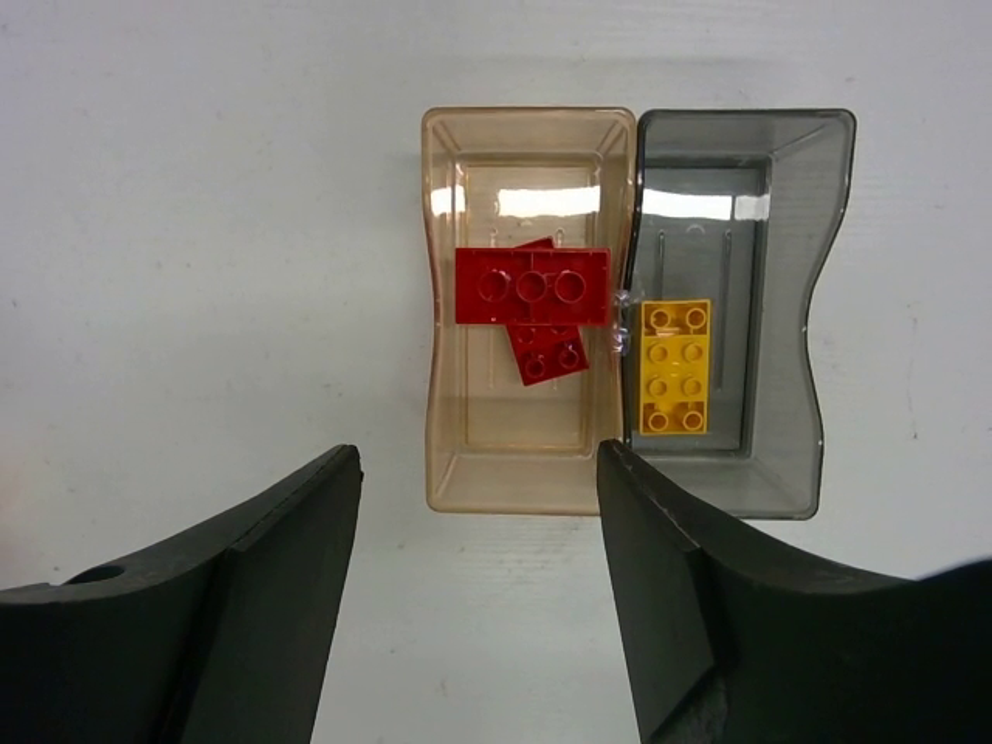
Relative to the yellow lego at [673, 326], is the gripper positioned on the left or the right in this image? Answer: left
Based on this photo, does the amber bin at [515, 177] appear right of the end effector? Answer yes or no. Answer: yes
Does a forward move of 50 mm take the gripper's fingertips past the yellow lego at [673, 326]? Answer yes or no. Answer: no
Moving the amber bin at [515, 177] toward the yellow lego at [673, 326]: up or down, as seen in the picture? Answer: down
